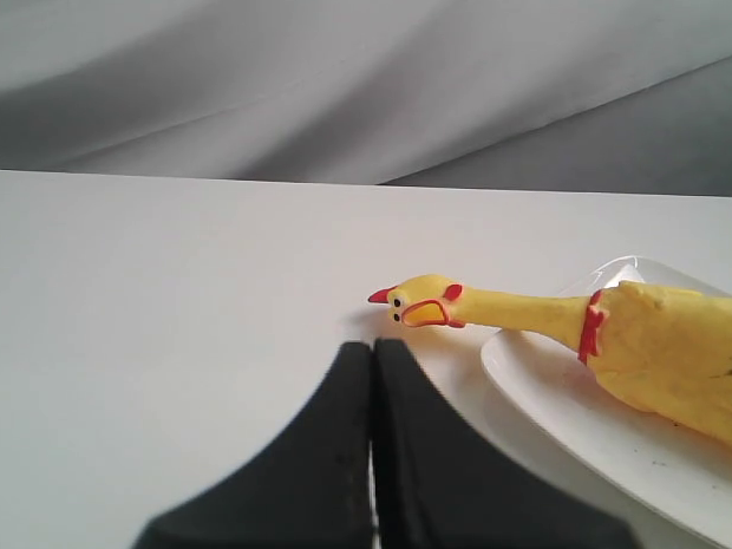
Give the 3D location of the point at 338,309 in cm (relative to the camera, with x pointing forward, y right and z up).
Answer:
(43.5, -2.1, -2.6)

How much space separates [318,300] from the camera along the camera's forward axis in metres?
0.44

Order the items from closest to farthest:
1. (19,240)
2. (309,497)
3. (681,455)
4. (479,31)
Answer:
(309,497)
(681,455)
(19,240)
(479,31)

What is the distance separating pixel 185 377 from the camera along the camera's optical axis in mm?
363

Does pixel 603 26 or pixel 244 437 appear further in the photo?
pixel 603 26

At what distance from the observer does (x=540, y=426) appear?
1.095 feet

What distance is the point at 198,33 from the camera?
0.64 metres

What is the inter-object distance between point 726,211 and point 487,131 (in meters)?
0.28

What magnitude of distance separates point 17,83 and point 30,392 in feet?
1.57

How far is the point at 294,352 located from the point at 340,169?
39.0 centimetres

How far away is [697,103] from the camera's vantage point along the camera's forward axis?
72.9cm

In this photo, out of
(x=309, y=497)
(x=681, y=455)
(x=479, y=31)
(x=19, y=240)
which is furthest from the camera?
(x=479, y=31)

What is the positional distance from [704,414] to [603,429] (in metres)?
0.06

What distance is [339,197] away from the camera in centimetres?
58.4

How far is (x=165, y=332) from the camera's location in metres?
0.40

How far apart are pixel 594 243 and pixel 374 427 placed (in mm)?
478

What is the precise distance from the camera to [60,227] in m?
0.51

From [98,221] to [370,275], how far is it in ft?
0.82

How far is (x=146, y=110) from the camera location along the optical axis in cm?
68.9

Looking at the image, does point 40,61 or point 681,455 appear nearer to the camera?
point 681,455

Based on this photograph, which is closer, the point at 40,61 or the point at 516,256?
the point at 516,256

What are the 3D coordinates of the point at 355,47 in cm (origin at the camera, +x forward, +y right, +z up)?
(65.5, -1.1, 25.8)

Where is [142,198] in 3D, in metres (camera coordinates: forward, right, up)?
(0.556, -0.214, 0.072)
